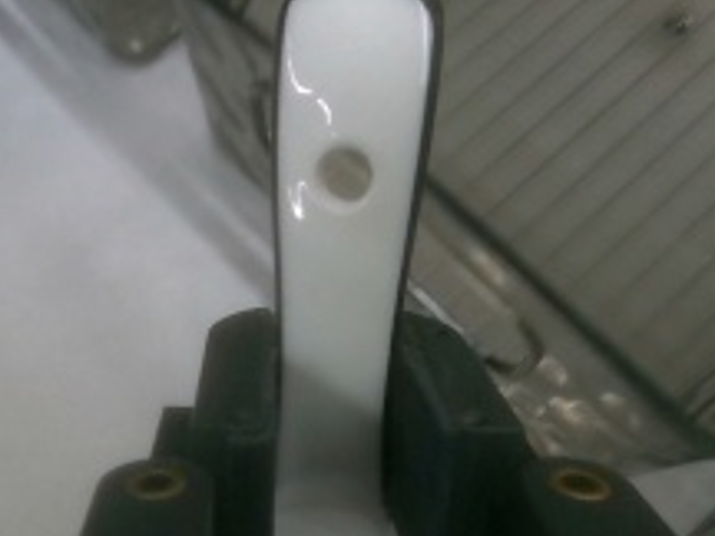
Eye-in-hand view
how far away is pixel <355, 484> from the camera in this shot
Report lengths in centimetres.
Maybe 8.3 centimetres.
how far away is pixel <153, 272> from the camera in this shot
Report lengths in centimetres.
Maybe 20.4 centimetres.
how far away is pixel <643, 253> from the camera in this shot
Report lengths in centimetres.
Maybe 21.0 centimetres.
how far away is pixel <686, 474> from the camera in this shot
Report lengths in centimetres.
Maybe 19.0 centimetres.
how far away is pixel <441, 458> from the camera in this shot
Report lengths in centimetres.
Maybe 7.1 centimetres.
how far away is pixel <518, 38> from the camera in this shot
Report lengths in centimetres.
Maybe 23.6 centimetres.
